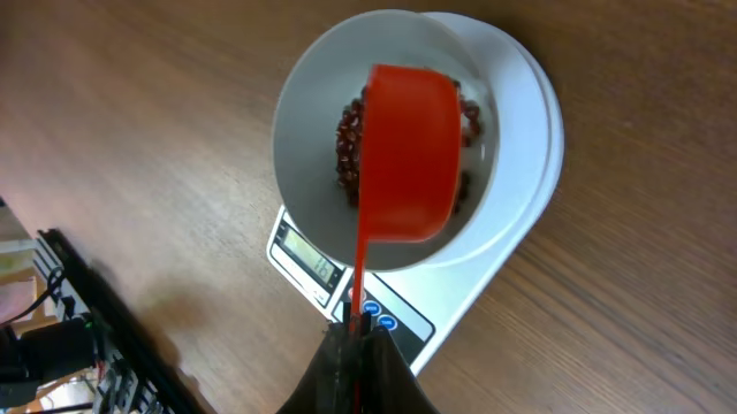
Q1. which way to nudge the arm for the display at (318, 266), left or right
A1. Confirmed: left.

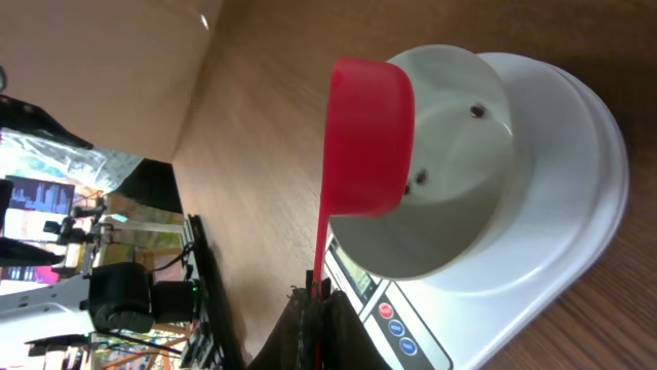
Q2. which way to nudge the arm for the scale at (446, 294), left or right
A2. Confirmed: right.

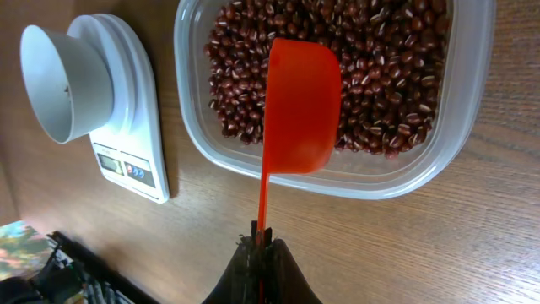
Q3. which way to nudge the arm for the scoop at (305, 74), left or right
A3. Confirmed: right.

